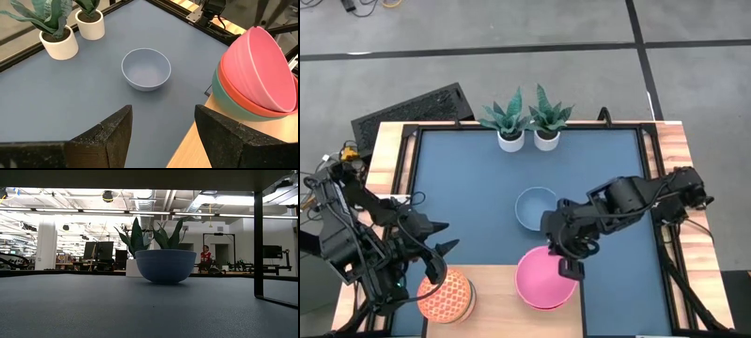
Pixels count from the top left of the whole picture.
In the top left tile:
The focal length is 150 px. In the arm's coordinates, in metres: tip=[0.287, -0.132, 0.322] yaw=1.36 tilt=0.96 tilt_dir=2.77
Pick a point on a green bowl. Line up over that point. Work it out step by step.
Green bowl: at (222, 101)
Where the gripper would land: (126, 165)
Error right in the picture ≈ 0.170 m
Error up in the picture ≈ 0.098 m
Picture right, in the arm's axes = (cos(yaw), sin(yaw)) = (cos(1.36), sin(1.36)) = (0.209, 0.978)
Picture up, in the arm's axes = (-sin(yaw), cos(yaw)) = (-0.978, 0.209)
Move = error right · picture right + error up · picture up = 0.170 · (0.209, 0.978) + 0.098 · (-0.978, 0.209) = (-0.060, 0.187) m
Goal = tip + move = (0.287, -0.132) + (-0.060, 0.187) = (0.227, 0.055) m
Length of the move = √((-0.060)² + 0.187²) = 0.196 m
Lined up before the move (within 0.02 m)? 0.196 ≥ 0.02, so no
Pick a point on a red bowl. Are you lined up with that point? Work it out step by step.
Red bowl: at (235, 91)
Where the gripper would land: (126, 165)
Error right in the picture ≈ 0.160 m
Error up in the picture ≈ 0.092 m
Picture right, in the arm's axes = (cos(yaw), sin(yaw)) = (cos(1.36), sin(1.36)) = (0.209, 0.978)
Picture up, in the arm's axes = (-sin(yaw), cos(yaw)) = (-0.978, 0.209)
Move = error right · picture right + error up · picture up = 0.160 · (0.209, 0.978) + 0.092 · (-0.978, 0.209) = (-0.057, 0.176) m
Goal = tip + move = (0.287, -0.132) + (-0.057, 0.176) = (0.230, 0.044) m
Length of the move = √((-0.057)² + 0.176²) = 0.185 m
Lined up (within 0.02 m)? 0.185 ≥ 0.02, so no
